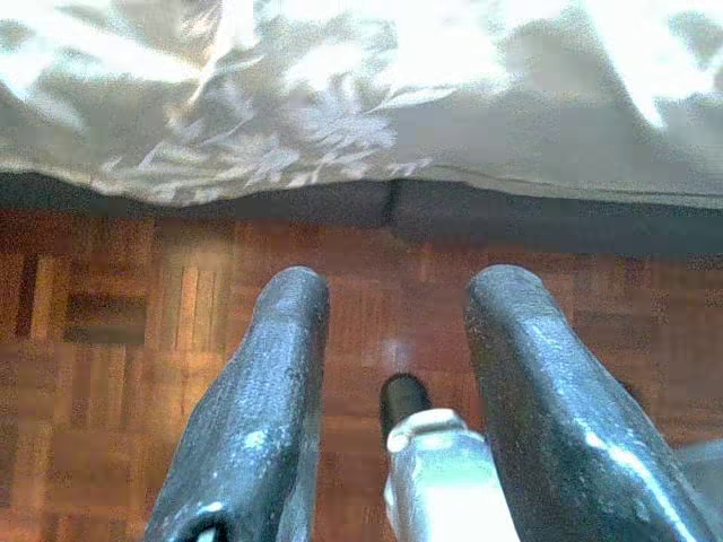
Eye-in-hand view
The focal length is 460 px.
The distance from the camera to the spot at 403,131 is 32.2 centimeters.
When the spot at 339,486 and the spot at 267,87 are compared by camera distance, the farther is the spot at 339,486.
Measured from the camera, the spot at 104,38 is 29.1 centimeters away.
